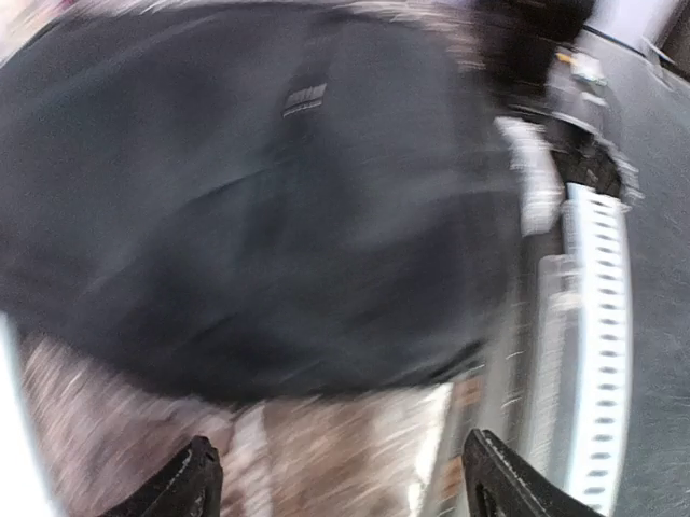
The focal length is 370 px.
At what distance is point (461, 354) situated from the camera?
7.49 inches

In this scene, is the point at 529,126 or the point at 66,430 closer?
the point at 66,430

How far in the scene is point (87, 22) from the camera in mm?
240

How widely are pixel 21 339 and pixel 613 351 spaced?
1.315 ft

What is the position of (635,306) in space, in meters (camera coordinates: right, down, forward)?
(0.213, 0.033, 0.201)

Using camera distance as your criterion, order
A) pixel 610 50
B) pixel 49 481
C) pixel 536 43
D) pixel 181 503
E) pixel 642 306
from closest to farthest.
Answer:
pixel 181 503
pixel 49 481
pixel 642 306
pixel 536 43
pixel 610 50

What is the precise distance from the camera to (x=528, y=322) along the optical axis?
200 millimetres

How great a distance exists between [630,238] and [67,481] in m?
0.425

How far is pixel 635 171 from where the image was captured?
25.5 cm

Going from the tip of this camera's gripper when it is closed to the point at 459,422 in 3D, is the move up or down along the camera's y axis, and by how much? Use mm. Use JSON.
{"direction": "down", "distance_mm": 33}

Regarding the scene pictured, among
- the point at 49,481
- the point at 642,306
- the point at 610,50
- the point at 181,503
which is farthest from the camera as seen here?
the point at 610,50

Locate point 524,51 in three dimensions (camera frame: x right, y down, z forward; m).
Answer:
(0.158, -0.175, 0.248)

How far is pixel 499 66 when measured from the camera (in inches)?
10.85

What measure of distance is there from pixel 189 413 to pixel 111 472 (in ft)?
0.212

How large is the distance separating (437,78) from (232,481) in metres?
0.290

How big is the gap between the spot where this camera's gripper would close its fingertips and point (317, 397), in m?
0.093

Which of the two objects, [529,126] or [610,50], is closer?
[529,126]

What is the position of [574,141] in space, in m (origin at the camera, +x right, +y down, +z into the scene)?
(0.208, -0.103, 0.265)

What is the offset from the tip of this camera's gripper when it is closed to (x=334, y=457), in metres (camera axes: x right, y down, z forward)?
(-0.003, 0.046, 0.078)

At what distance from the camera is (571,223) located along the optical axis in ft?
0.752

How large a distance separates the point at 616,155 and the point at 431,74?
191mm

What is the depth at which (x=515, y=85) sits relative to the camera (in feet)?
0.917

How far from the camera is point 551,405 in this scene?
0.579ft

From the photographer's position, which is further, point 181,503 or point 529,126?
point 529,126

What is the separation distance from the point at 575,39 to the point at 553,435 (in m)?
0.279

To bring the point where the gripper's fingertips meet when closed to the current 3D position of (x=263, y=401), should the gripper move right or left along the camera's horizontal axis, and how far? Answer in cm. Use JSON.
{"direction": "left", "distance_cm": 4.0}

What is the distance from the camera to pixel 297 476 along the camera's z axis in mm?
166
